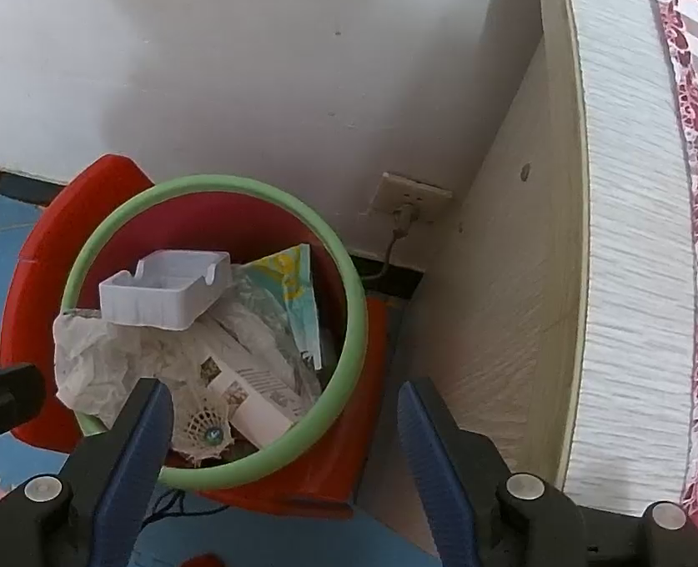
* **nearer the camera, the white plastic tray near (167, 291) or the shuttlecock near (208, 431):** white plastic tray
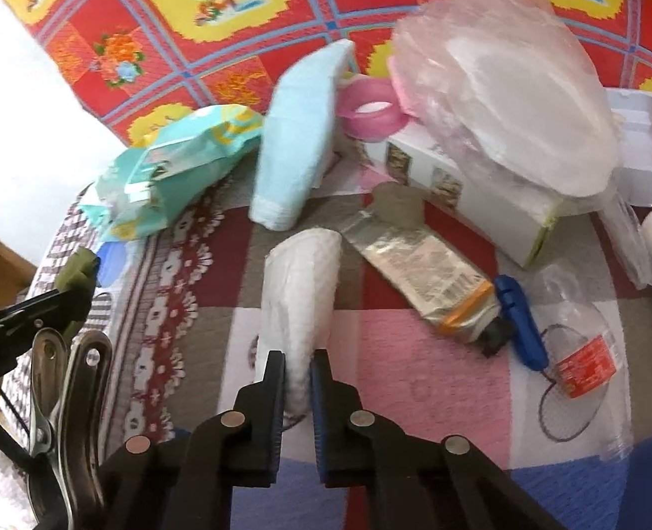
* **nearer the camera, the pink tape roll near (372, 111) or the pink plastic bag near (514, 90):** pink plastic bag
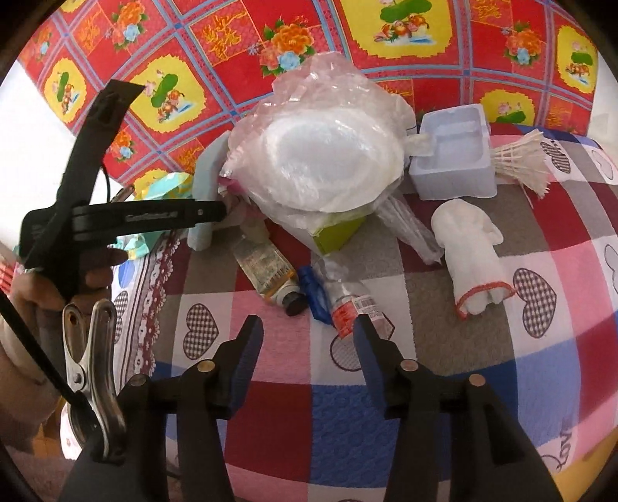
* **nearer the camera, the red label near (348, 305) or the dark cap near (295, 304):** red label
